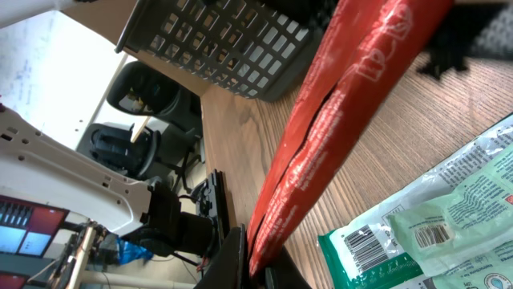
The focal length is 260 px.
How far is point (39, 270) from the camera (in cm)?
156.2
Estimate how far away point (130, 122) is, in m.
2.620
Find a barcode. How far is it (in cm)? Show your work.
Location: (364, 246)
Opposite edges: (352, 254), (379, 241)
Span in the image = √((379 - 352)² + (254 - 241)²) = 30 px
Actual span ≈ 2.9 cm
Distance = focal length · actual span / span in the image = 260 · 2.9 / 30 = 25.1 cm
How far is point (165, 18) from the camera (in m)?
0.358
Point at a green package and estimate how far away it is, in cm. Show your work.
Location: (451, 229)
Opposite edges: (454, 191), (488, 251)
Span in the image = √((488 - 454)² + (251 - 191)²) = 69 px
Actual span ≈ 4.7 cm
Distance = focal length · actual span / span in the image = 260 · 4.7 / 69 = 17.7 cm
